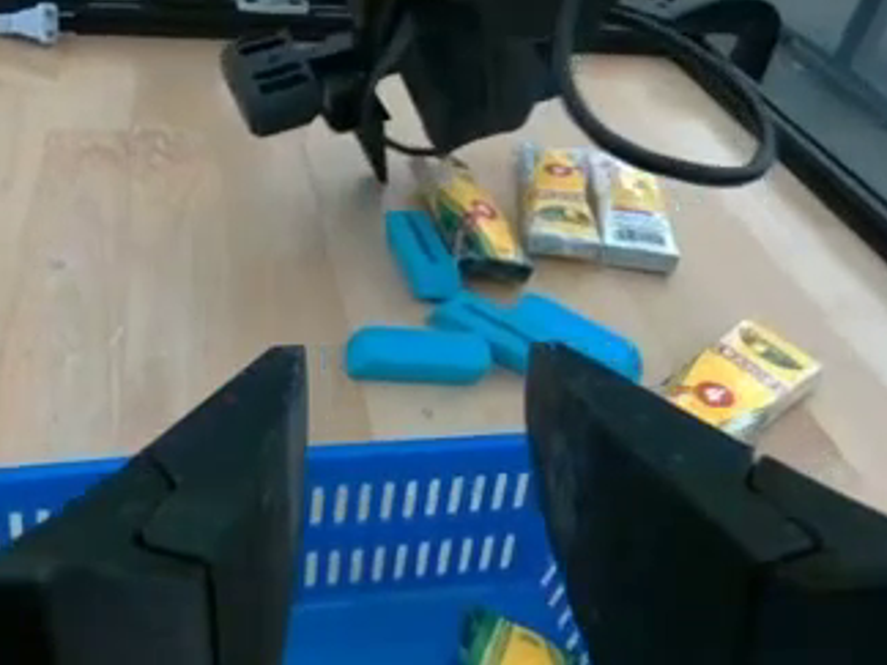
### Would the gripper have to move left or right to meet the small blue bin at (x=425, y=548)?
right

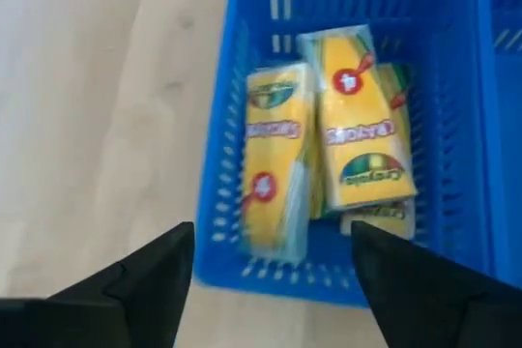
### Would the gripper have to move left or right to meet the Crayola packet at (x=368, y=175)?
right

